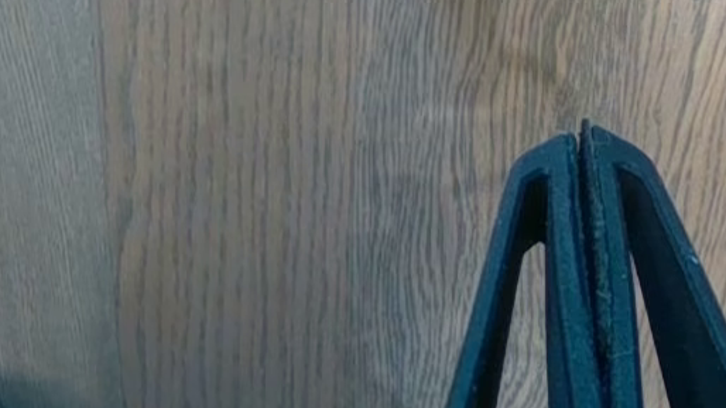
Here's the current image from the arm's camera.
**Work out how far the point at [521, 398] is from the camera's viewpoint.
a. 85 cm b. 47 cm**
b

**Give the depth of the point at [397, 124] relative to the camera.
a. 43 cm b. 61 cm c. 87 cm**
a

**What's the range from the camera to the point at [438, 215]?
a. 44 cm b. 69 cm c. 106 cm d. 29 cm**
a

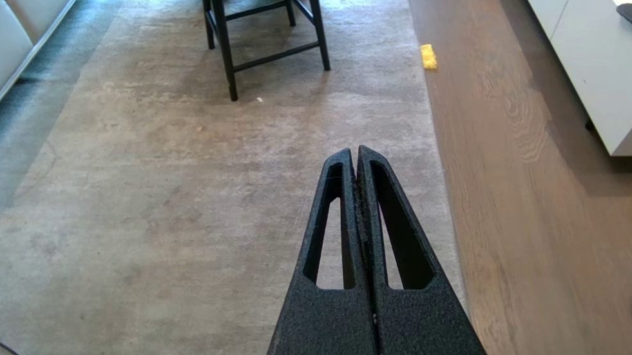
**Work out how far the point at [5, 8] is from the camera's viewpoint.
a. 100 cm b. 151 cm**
b

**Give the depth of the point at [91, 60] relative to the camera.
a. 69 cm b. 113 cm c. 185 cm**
c

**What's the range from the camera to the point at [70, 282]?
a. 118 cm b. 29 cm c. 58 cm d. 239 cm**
a

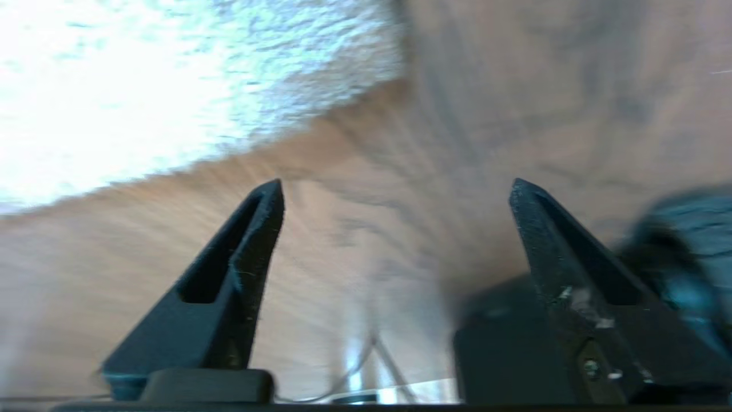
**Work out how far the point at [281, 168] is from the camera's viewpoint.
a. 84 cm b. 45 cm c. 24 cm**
c

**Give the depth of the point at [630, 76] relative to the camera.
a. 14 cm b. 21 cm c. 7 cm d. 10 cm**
b

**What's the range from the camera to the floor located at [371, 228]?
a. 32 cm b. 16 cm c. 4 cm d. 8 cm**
a

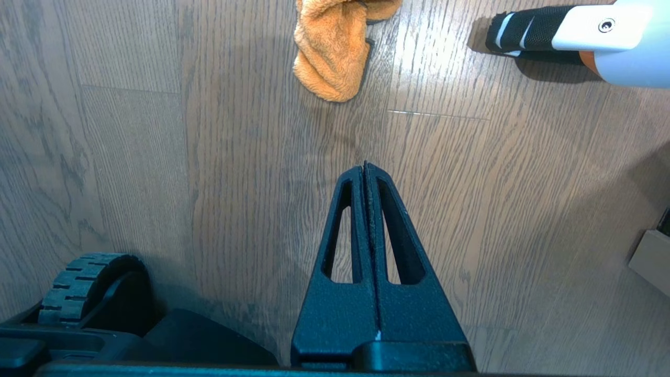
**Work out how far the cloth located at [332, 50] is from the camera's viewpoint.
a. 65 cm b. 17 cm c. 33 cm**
c

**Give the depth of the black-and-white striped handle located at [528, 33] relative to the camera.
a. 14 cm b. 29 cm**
b

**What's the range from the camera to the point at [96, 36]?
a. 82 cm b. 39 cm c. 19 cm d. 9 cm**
b

